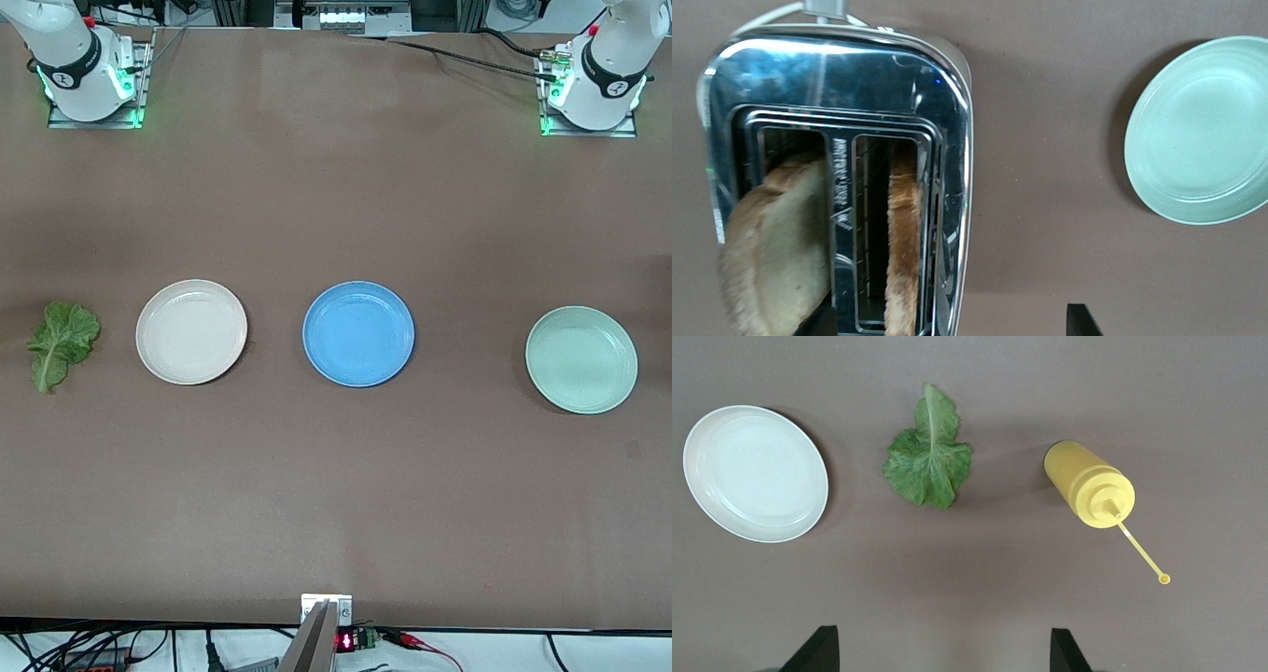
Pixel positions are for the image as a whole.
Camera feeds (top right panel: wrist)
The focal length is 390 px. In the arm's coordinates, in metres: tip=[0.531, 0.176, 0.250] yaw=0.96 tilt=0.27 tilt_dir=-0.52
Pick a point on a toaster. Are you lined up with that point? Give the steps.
Toaster: pixel (946, 124)
Spot straight below the gripper: (958, 224)
Offset right in the picture ≈ -0.004 m
Offset up in the picture ≈ 0.063 m
Picture right, in the arm's axes = (cos(yaw), sin(yaw)) = (cos(0.96), sin(0.96)) = (0.574, 0.819)
Picture up, in the arm's axes = (-sin(yaw), cos(yaw)) = (-0.819, 0.574)
Move = offset right · picture right + offset up · picture up = -0.004 · (0.574, 0.819) + 0.063 · (-0.819, 0.574) = (-0.054, 0.033) m
Goal = tip + move = (0.531, 0.176) + (-0.054, 0.033) = (0.477, 0.209) m
Distance to move = √((-0.054)² + 0.033²) = 0.063 m
Lined up (within 0.02 m)? 0.063 ≥ 0.02, so no
